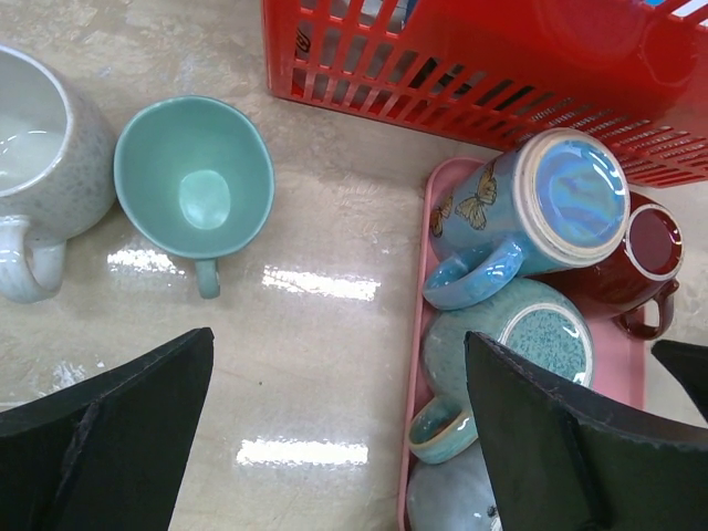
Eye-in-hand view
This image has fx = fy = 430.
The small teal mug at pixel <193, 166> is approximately 0.09 metres in width.
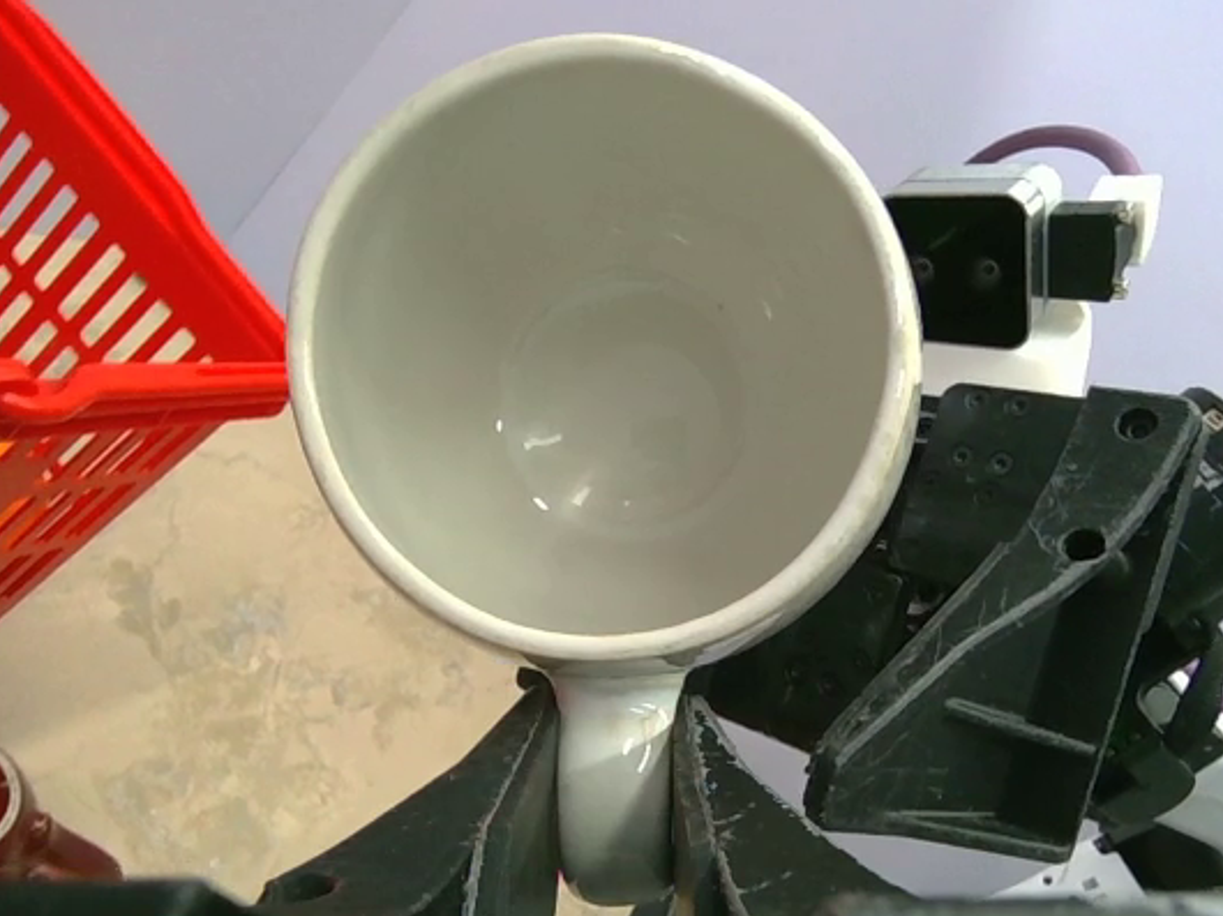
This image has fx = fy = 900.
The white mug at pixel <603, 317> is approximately 0.08 metres in width.
